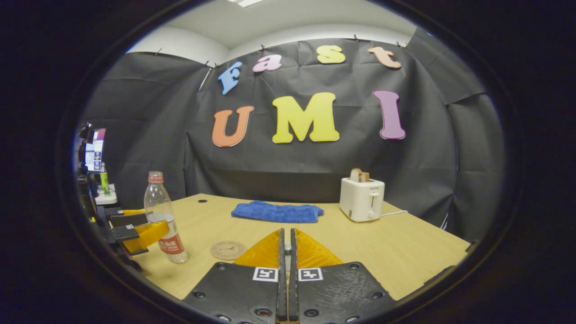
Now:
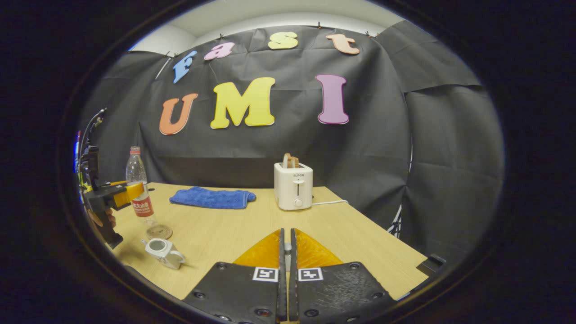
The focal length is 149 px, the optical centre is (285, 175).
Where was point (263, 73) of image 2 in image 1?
[320, 87]
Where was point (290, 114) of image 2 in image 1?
[353, 130]
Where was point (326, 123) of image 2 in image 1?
[387, 138]
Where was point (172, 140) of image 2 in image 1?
[227, 152]
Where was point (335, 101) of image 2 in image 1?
[393, 117]
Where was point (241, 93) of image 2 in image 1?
[303, 108]
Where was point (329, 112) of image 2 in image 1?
[389, 128]
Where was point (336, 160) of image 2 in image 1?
[396, 174]
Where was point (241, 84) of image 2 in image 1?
[302, 99]
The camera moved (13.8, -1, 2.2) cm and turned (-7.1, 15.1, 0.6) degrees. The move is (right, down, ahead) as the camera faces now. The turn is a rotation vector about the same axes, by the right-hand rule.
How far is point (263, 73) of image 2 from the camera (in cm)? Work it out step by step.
Same point in image 1: (320, 87)
Lens distortion: too large to triangulate
Depth ≈ 62.7 cm
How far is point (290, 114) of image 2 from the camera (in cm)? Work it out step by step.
Same point in image 1: (353, 130)
Lens distortion: too large to triangulate
Depth ≈ 66.3 cm
